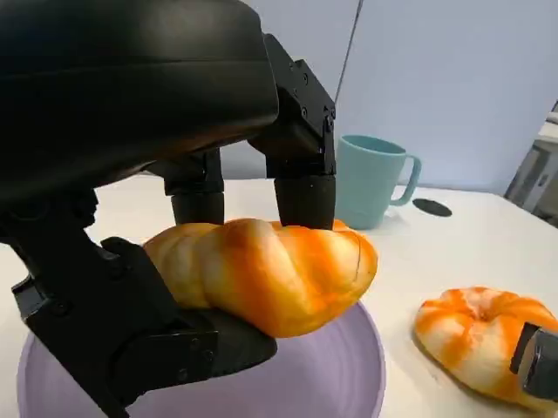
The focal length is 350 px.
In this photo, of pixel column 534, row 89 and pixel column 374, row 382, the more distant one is pixel column 534, row 89.
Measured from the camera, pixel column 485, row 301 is 10 in away.
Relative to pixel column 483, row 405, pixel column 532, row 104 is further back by 10 in.
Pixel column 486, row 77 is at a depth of 18 in.
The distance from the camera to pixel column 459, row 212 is 17 in.
